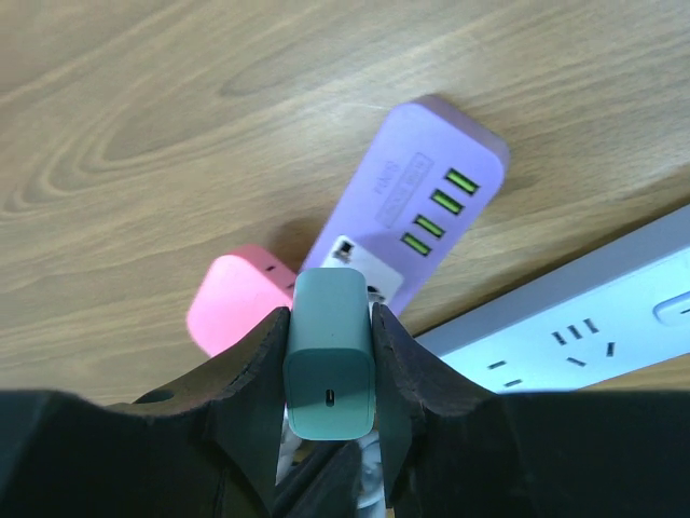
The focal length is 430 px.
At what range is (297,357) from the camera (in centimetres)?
12.4

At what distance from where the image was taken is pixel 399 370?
0.09 m

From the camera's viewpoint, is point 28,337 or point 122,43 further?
point 28,337

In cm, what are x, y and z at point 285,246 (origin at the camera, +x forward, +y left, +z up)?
(23.3, 3.4, 0.8)

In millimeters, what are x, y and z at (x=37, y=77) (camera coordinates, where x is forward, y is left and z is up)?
(243, 179, 107)

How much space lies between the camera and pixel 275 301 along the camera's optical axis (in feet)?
0.62

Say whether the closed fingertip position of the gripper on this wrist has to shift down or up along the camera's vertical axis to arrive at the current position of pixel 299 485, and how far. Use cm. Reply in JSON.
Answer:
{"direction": "down", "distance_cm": 9.2}

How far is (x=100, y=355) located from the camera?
0.34 m

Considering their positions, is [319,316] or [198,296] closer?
[319,316]

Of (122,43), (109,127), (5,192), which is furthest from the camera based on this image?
(5,192)

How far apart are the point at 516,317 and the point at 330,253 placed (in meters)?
0.08

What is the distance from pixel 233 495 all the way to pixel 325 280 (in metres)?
0.08

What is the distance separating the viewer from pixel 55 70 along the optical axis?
23.6 cm

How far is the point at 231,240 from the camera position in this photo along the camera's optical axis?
244 millimetres

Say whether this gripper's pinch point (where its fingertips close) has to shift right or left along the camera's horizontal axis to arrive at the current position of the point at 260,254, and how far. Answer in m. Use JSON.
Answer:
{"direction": "left", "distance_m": 0.035}

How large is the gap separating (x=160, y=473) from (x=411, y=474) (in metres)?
0.04

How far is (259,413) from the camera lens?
98mm

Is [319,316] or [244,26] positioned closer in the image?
[319,316]

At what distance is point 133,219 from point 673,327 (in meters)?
0.28

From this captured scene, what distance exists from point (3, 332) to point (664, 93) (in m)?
0.49

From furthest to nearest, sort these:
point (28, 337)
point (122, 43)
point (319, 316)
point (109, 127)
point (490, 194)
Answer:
point (28, 337) → point (109, 127) → point (122, 43) → point (490, 194) → point (319, 316)

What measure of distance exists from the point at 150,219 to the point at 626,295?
0.25 m

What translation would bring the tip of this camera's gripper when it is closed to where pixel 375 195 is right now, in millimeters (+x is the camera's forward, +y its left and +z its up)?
(21, -17, 46)

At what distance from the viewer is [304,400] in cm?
13.1

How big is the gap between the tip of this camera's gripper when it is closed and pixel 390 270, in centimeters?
4.3

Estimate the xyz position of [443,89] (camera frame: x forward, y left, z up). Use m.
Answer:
(0.174, -0.040, 0.071)

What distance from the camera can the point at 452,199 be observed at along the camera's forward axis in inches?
6.31
